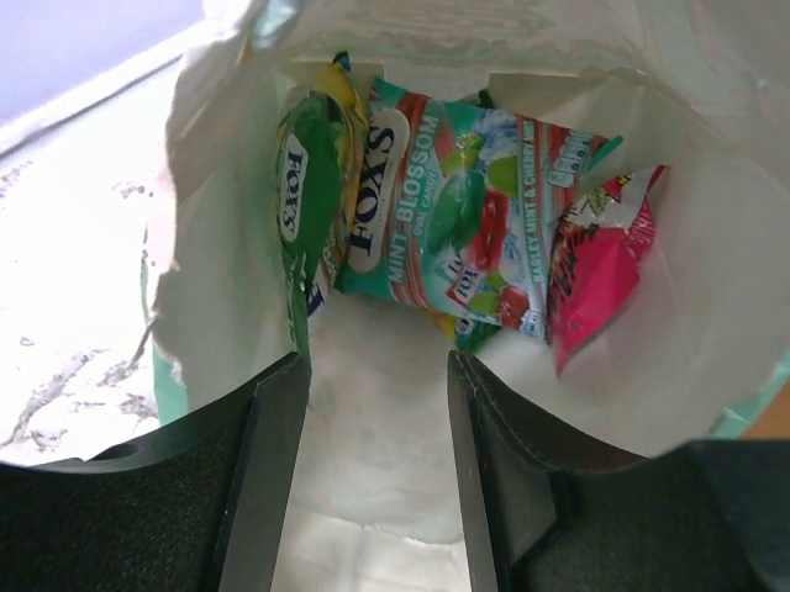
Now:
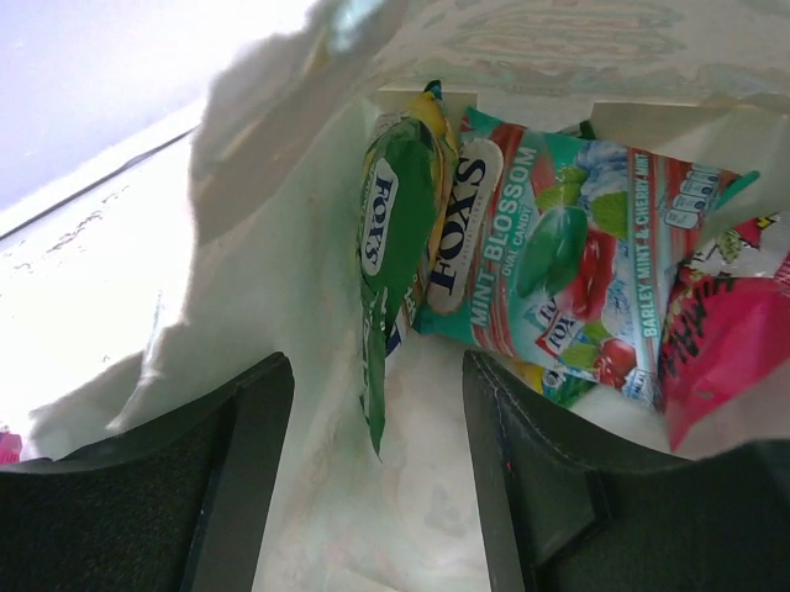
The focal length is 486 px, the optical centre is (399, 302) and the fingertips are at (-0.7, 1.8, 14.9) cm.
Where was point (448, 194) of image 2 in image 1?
[360, 162]
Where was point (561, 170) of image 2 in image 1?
[460, 137]
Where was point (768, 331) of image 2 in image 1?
[619, 272]
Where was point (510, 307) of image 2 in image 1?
[422, 264]
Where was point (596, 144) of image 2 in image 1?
[490, 113]
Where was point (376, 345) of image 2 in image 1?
[299, 305]
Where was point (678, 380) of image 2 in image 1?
[559, 317]
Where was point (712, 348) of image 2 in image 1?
[581, 288]
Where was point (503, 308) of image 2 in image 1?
[416, 265]
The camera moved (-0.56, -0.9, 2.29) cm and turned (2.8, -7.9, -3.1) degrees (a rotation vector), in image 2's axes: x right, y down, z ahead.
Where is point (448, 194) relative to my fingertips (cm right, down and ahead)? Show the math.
Same point in image 1: (360, 162)
Lens distortion: small
Without the rotation = (360, 162) rotated by (-2.8, 7.9, 3.1) degrees = (434, 187)
Disparity in x = 434 - 448 = -14 px
Pixels from centre = 434 - 399 = 35 px
Depth = (focal length × move right - pixels from centre × move ahead) / disparity = (486 × (-0.56) - 35 × 2.29) / (-14) = (-272.16 - 80.15) / (-14) = -352.31 / (-14) = 25.2 cm
Right of the camera = (x - centre x) × depth / focal length = (448 - 399) × 25.2 / 486 = 2.5 cm
Down from the camera = (y - centre y) × depth / focal length = (194 - 302) × 25.2 / 486 = -5.6 cm
From the fingertips = (right, down, depth) - fingertips = (2.5, -5.6, 25.2) - (-0.7, 1.8, 14.9) = (3.2, -7.4, 10.3) cm
Between the fingers? no
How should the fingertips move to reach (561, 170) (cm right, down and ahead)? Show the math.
Same point in image 1: (460, 137)
Lens distortion: small
Without the rotation = (460, 137) rotated by (-2.8, 7.9, 3.1) degrees = (537, 164)
Disparity in x = 537 - 561 = -24 px
Pixels from centre = 537 - 399 = 138 px
Depth = (focal length × move right - pixels from centre × move ahead) / disparity = (486 × (-0.56) - 138 × 2.29) / (-24) = (-272.16 - 316.02) / (-24) = -588.18 / (-24) = 24.5 cm
Right of the camera = (x - centre x) × depth / focal length = (561 - 399) × 24.5 / 486 = 8.2 cm
Down from the camera = (y - centre y) × depth / focal length = (170 - 302) × 24.5 / 486 = -6.7 cm
From the fingertips = (right, down, depth) - fingertips = (8.2, -6.7, 24.5) - (-0.7, 1.8, 14.9) = (8.9, -8.5, 9.6) cm
Between the fingers? no
